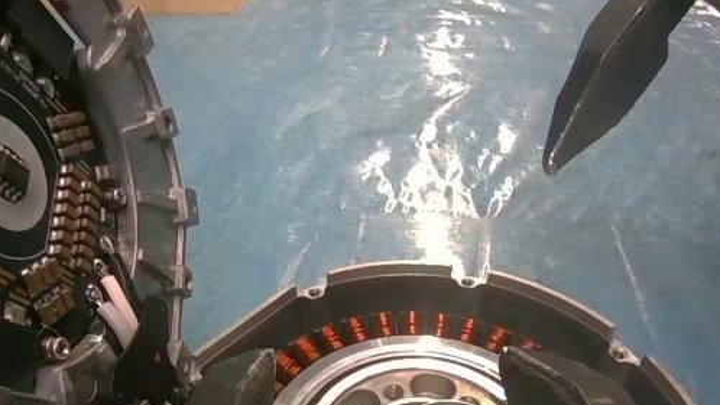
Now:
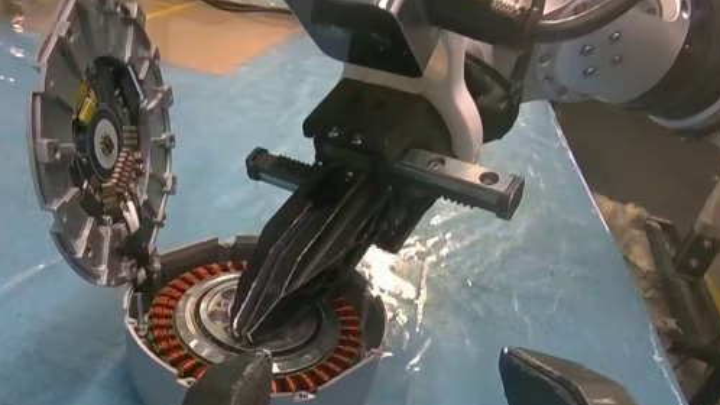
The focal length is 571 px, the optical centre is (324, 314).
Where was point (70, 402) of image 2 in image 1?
out of view
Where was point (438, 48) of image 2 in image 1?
out of view
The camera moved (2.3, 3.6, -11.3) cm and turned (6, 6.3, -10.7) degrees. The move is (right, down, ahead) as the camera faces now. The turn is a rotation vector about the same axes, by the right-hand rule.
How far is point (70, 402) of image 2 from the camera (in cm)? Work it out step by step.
Same point in image 1: out of view, so can't triangulate
Estimated depth ≈ 19.4 cm
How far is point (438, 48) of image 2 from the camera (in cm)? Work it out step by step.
Same point in image 1: out of view, so can't triangulate
Estimated depth ≈ 19.1 cm
